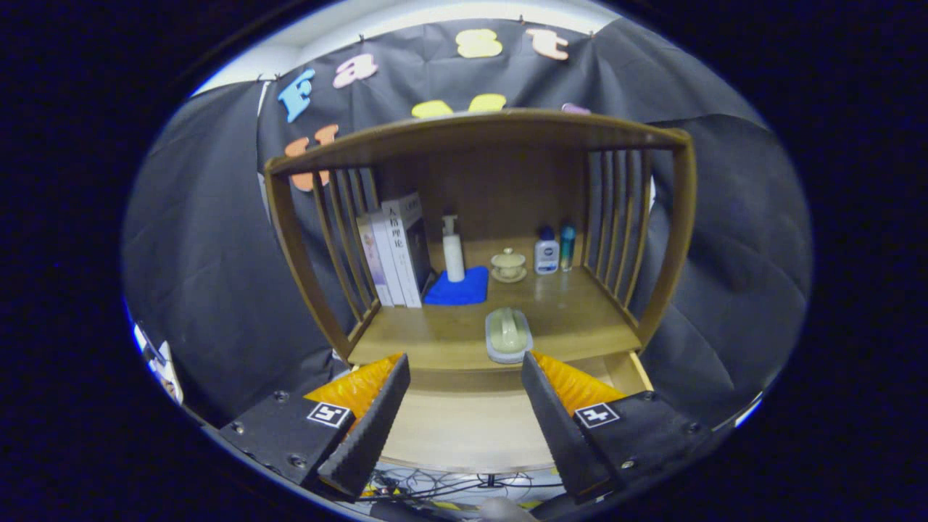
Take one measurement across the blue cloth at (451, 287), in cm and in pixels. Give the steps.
Real size ≈ 14.0 cm
Edge pixels: (429, 291), (487, 283)
Apparent size = sqrt((487 - 429)^2 + (291 - 283)^2) = 59 px
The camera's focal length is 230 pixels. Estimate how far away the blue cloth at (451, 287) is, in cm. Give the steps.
Depth = focal length * real size / apparent size = 230 * 14.0 / 59 = 54.6 cm
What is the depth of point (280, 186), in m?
0.222
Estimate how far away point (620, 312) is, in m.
0.394
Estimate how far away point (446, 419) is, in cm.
32.1
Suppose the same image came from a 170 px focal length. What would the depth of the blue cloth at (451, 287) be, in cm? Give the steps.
Depth = focal length * real size / apparent size = 170 * 14.0 / 59 = 40.3 cm
